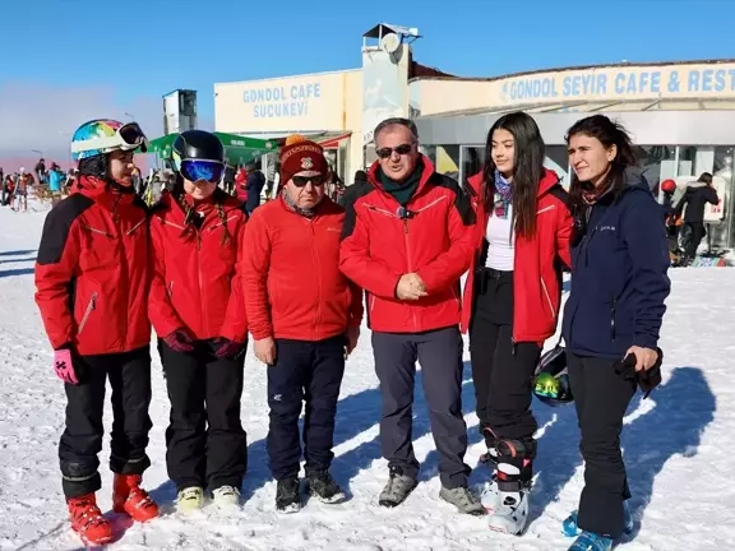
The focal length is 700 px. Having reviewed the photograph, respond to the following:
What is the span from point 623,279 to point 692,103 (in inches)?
625

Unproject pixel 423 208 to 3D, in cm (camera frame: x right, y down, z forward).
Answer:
(27, -32, 333)

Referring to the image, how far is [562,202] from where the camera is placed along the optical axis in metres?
3.23

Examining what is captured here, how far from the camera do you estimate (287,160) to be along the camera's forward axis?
11.0ft

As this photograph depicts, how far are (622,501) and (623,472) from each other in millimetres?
127

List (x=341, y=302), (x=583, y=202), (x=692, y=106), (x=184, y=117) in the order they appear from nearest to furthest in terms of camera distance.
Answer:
(x=583, y=202) → (x=341, y=302) → (x=692, y=106) → (x=184, y=117)

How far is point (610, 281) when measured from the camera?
9.32 feet

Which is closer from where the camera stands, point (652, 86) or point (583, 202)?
point (583, 202)

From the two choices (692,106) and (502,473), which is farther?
(692,106)

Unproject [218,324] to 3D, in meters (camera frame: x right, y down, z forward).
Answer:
(-0.72, 0.24, 3.38)

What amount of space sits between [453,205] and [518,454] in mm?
1242

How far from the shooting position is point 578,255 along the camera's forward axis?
9.76 ft

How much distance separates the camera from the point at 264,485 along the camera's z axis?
3.77 metres

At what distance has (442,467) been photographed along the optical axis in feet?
11.6

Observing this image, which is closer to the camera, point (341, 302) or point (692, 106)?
point (341, 302)

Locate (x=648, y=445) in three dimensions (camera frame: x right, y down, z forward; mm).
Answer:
(1772, 1073, 4396)

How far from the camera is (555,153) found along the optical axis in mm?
17341

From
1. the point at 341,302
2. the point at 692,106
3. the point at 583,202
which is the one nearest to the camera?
the point at 583,202

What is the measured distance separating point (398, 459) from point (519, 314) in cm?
101

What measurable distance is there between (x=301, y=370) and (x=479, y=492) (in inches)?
45.7

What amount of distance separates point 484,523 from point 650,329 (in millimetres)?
1283

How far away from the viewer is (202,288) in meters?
3.34

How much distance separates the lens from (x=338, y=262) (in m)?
3.44
